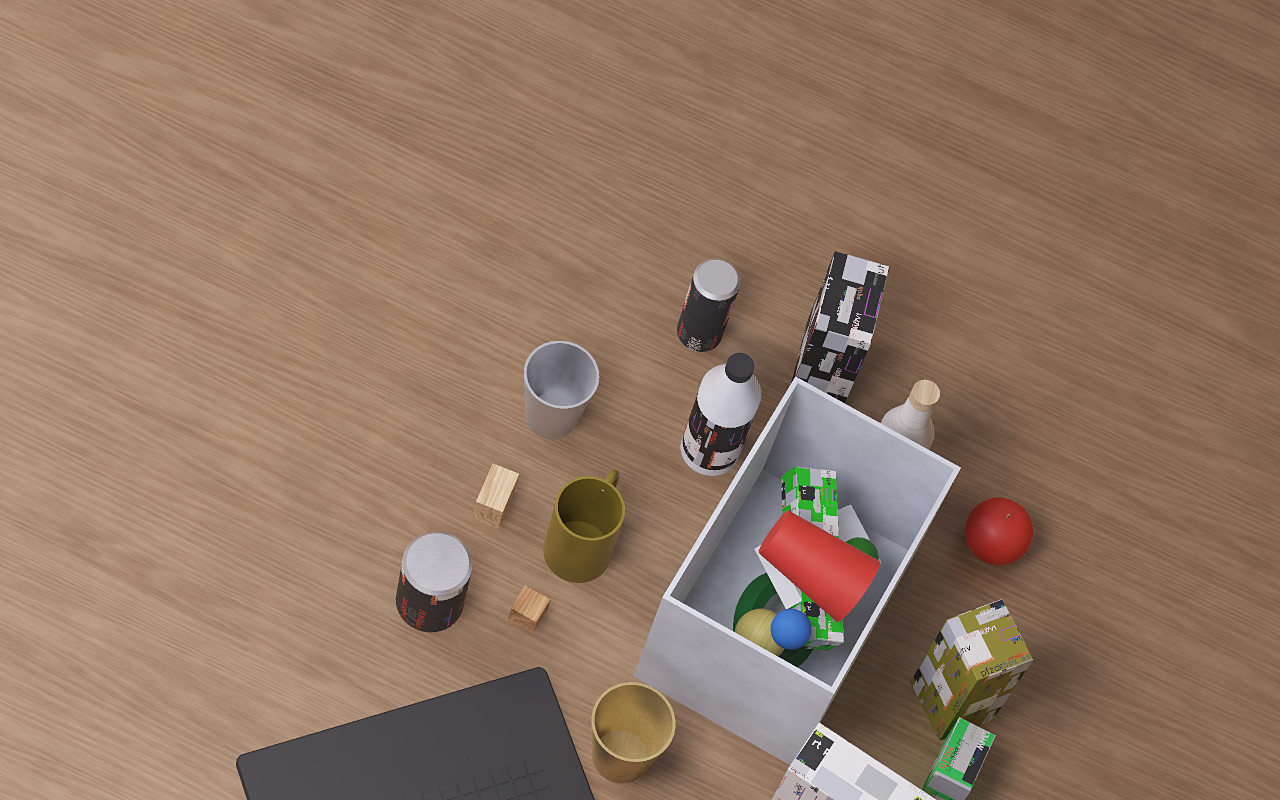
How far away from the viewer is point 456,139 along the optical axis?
371.1cm

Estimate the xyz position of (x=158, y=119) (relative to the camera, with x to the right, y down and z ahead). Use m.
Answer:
(-0.556, -0.324, 3.668)

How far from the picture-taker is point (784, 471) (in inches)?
139.71

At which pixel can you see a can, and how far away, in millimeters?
(708, 305), 3526 millimeters

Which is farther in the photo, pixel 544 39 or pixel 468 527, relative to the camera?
pixel 544 39

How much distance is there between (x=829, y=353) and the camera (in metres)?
3.51

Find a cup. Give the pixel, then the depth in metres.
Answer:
(630, 730), 3.404 metres

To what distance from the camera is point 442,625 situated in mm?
3415

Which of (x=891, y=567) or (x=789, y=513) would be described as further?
(x=891, y=567)

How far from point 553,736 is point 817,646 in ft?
0.98

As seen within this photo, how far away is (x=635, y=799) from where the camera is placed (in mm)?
3378

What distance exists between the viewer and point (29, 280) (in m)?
3.55

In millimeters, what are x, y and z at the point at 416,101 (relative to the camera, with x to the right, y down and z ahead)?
(-262, -350, 3726)

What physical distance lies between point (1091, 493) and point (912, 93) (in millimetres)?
552

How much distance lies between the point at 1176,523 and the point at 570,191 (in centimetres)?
79.5

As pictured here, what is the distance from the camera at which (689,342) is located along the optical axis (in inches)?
142.19

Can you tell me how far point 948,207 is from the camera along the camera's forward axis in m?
3.76

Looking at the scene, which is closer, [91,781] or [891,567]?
[91,781]

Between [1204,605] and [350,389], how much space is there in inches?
38.92
